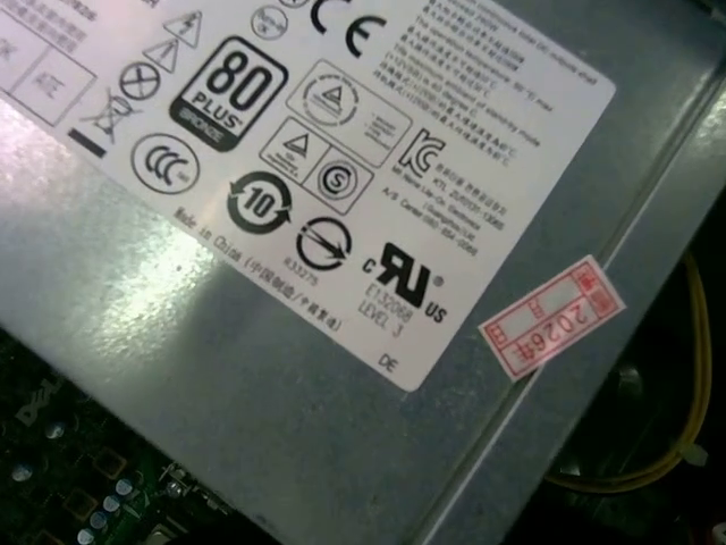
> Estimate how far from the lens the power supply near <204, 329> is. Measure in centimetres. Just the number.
4.7
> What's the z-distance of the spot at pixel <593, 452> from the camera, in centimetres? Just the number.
19.7
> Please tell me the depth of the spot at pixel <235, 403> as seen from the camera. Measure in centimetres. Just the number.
4.6
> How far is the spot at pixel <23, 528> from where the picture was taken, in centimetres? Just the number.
17.3
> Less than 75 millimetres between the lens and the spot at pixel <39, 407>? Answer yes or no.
No
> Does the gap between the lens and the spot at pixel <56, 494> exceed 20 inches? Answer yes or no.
No
